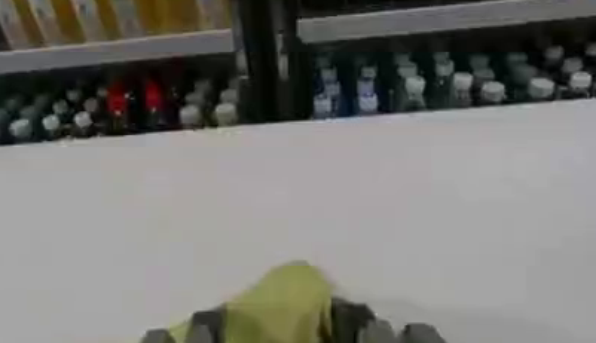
quick q: the point at (x=489, y=210) under 620 millimeters from the cam?
Answer: yes
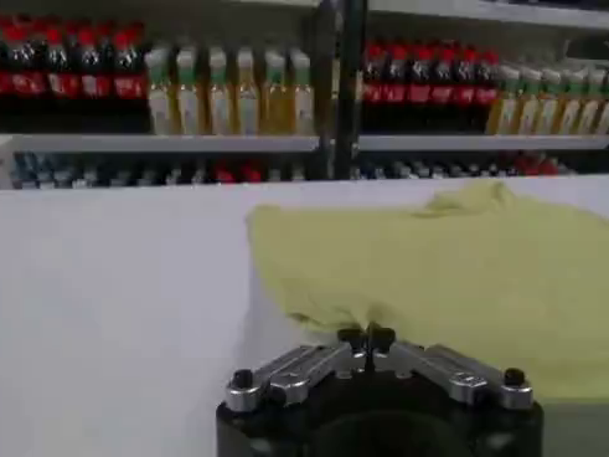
quick q: the point at (x=357, y=103) under 2000 millimeters from the cam?
Answer: yes
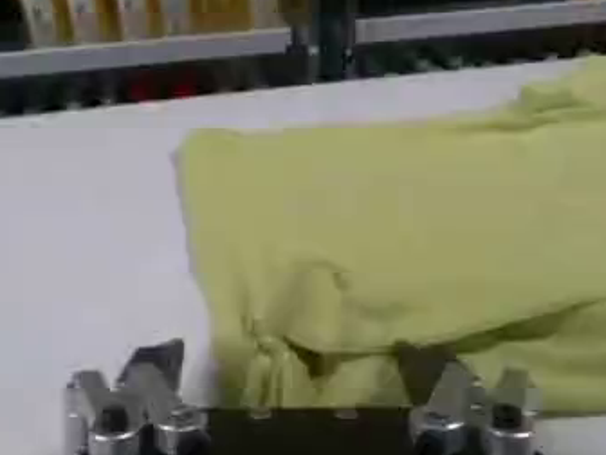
quick q: the point at (x=514, y=241) under 100 millimeters from the cam?
Answer: no
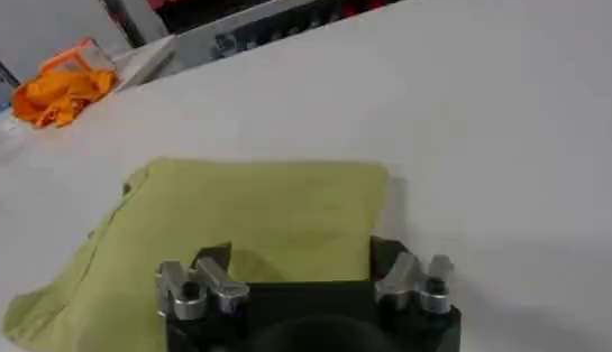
quick q: the point at (x=409, y=126) under 600 millimeters from the cam?
Answer: yes
